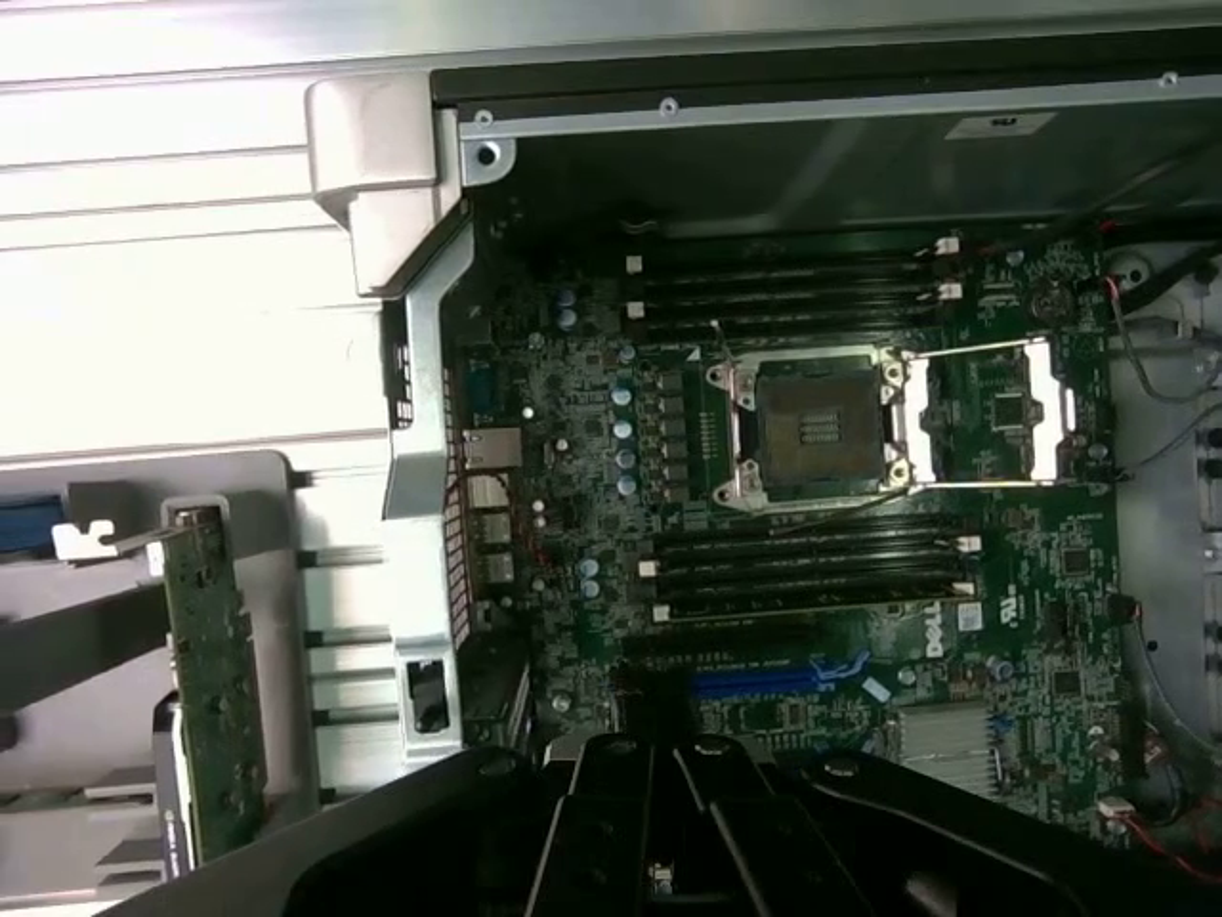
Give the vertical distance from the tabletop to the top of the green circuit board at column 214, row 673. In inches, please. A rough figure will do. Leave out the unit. 3
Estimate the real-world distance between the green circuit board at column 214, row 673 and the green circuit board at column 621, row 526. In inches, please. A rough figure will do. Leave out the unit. 7
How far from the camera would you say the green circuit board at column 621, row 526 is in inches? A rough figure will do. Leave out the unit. 14
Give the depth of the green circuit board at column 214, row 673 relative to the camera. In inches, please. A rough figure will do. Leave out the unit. 12
